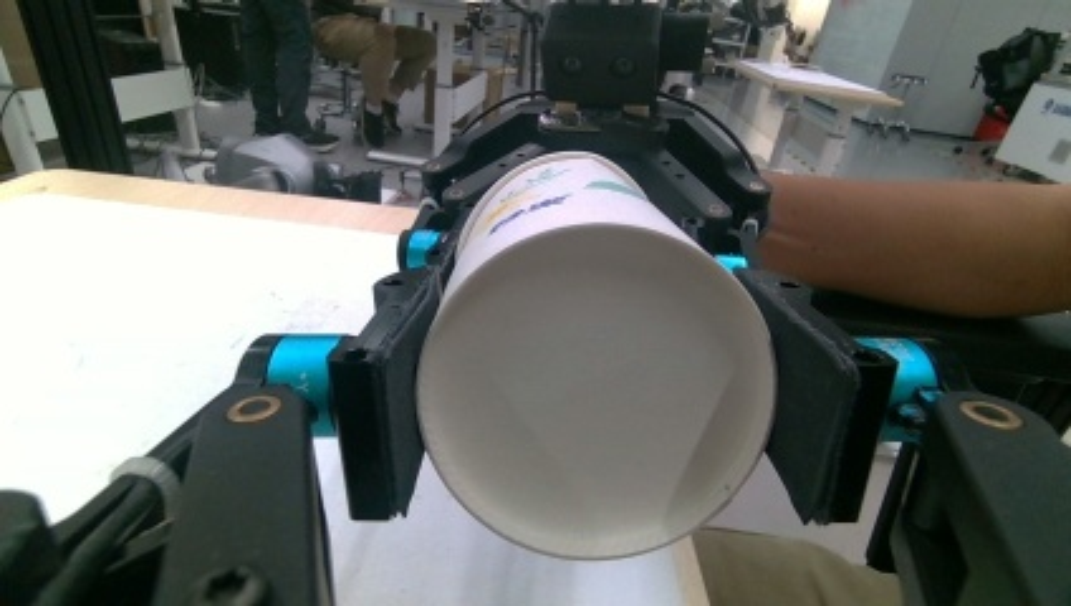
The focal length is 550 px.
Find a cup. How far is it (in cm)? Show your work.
Pixel: (594, 367)
Edge pixels: (460, 501), (700, 249)
Span in the image = √((700 - 460)² + (501 - 249)²) = 348 px
Real span ≈ 5.3 cm
Depth = focal length · real span / span in the image = 550 · 5.3 / 348 = 8.4 cm
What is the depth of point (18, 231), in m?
0.404
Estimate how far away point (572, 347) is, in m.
0.082
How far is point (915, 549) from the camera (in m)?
0.069
